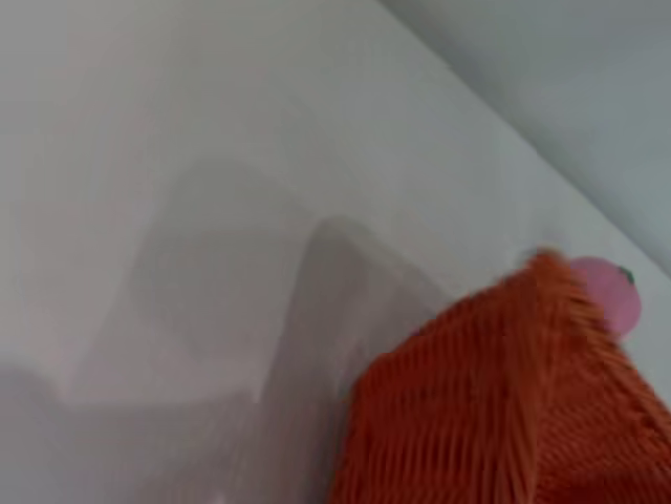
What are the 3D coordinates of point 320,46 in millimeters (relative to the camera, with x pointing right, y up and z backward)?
(-4, 109, -335)

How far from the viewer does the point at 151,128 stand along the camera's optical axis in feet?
0.81

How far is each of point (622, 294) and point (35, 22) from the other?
0.35 meters

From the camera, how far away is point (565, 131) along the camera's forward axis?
47.1 cm

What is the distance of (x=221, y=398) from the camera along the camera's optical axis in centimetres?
23.7

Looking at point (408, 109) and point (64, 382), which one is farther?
point (408, 109)

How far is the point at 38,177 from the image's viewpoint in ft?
0.69

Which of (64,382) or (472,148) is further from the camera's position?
(472,148)

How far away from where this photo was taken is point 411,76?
1.283 ft

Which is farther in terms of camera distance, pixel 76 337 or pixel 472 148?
pixel 472 148

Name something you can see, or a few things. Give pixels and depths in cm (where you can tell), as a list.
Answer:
- basket [503, 411]
- peach [611, 295]: 40.1 cm

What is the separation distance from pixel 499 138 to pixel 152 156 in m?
0.28

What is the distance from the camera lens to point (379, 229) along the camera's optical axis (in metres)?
0.32

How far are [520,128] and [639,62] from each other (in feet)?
0.31

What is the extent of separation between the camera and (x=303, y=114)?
1.013ft

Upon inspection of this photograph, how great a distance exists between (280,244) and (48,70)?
0.11 m

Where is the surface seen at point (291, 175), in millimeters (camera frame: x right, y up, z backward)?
(-17, 36, -290)

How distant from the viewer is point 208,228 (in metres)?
0.25
